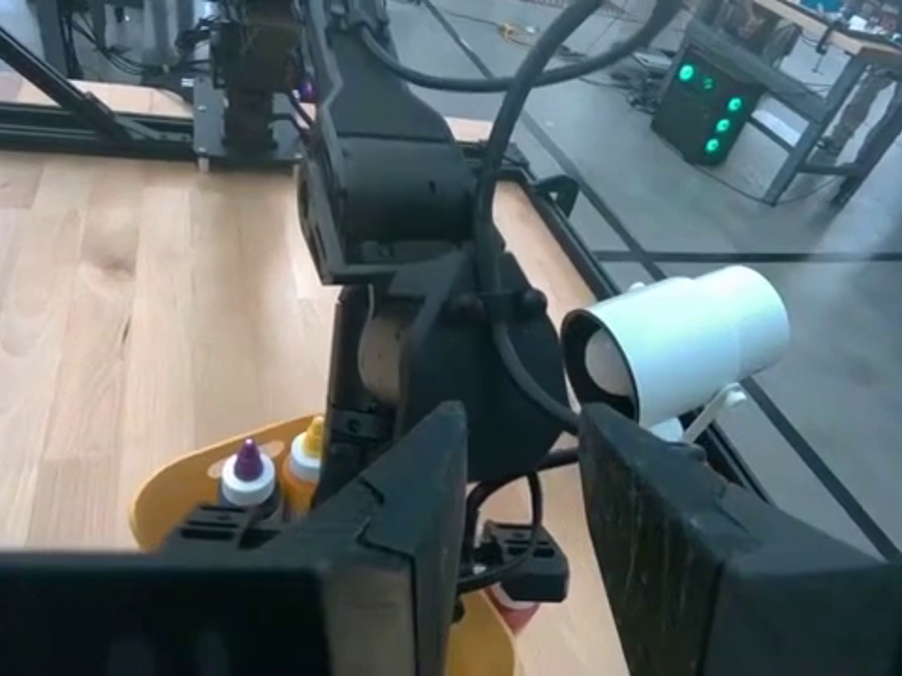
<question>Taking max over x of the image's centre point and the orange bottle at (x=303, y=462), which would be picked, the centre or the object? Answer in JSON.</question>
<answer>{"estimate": "the centre"}</answer>
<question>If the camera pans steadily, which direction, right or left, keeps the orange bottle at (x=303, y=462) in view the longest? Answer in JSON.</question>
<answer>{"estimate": "left"}</answer>
